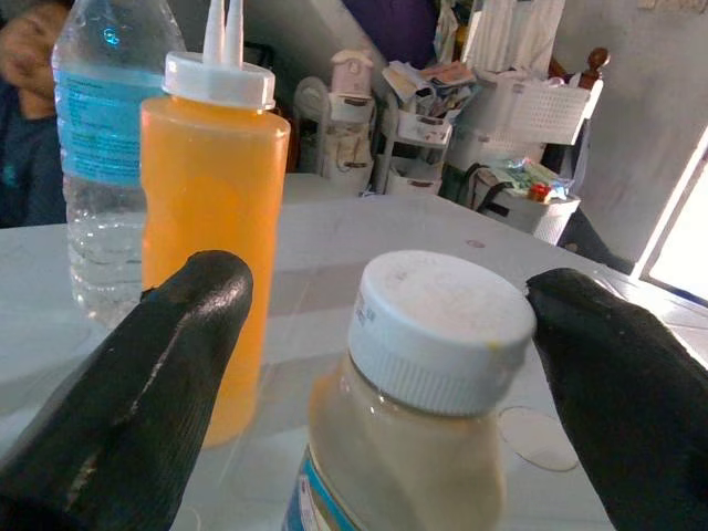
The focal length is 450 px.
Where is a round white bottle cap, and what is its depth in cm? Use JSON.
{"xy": [440, 331], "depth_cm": 8.0}
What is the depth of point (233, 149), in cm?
15.3
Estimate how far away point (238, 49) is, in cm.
15.6
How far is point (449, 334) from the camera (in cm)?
8.0
